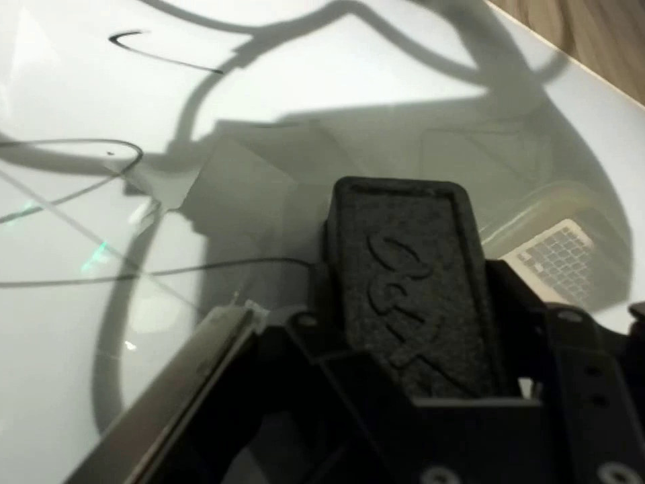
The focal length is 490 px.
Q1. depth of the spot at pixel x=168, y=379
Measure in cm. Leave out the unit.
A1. 10

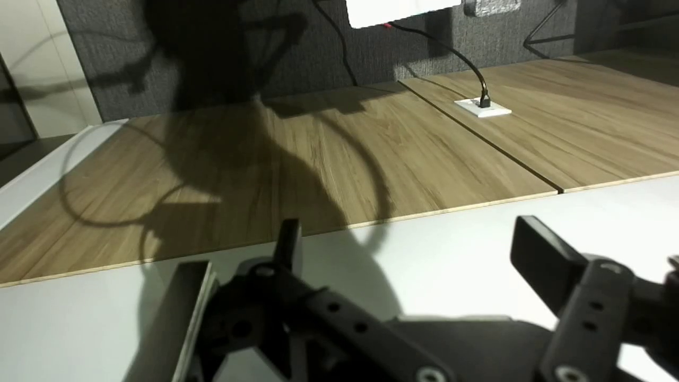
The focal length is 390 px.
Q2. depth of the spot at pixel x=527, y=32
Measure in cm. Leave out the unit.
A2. 133

